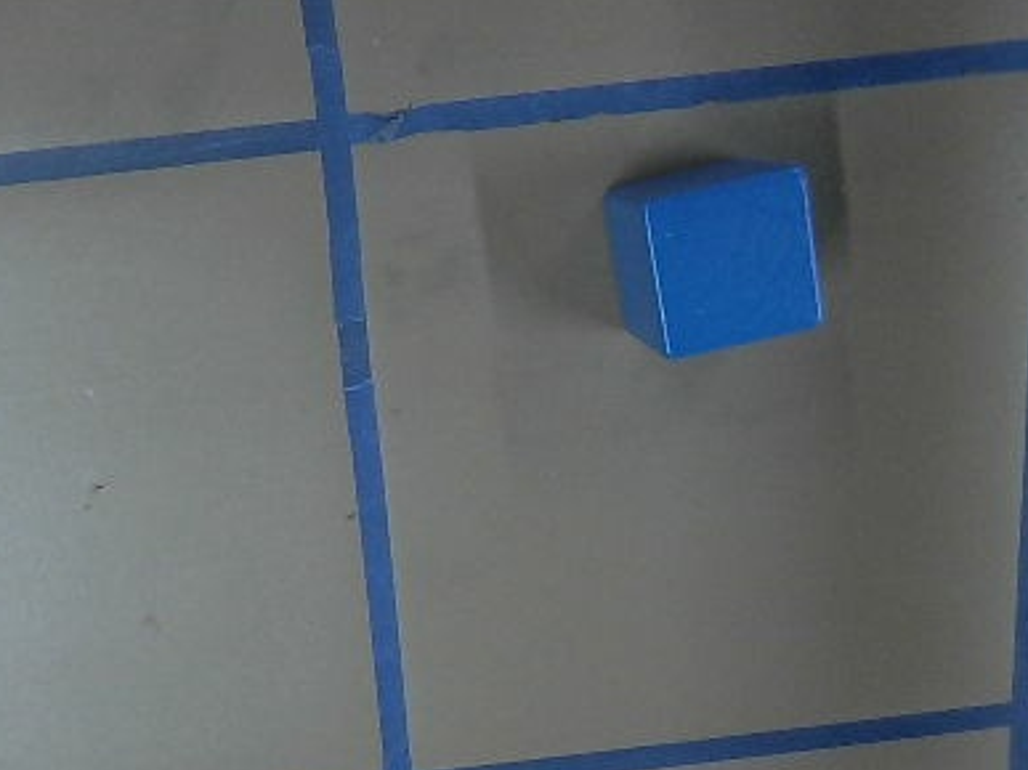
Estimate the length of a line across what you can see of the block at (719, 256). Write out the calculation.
True span ≈ 6.1 cm
Endpoints: (617, 274), (814, 241)
Apparent span = √((814 - 617)² + (274 - 241)²) = 200 px
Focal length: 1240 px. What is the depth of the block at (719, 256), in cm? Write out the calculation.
Depth = focal length × true span / apparent span = 1240 × 6.1 / 200 = 37.8 cm
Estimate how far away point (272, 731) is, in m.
0.46
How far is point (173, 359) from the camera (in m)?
0.42
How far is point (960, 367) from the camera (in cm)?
43.0
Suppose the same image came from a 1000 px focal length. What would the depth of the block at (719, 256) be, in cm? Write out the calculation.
Depth = focal length × true span / apparent span = 1000 × 6.1 / 200 = 30.5 cm
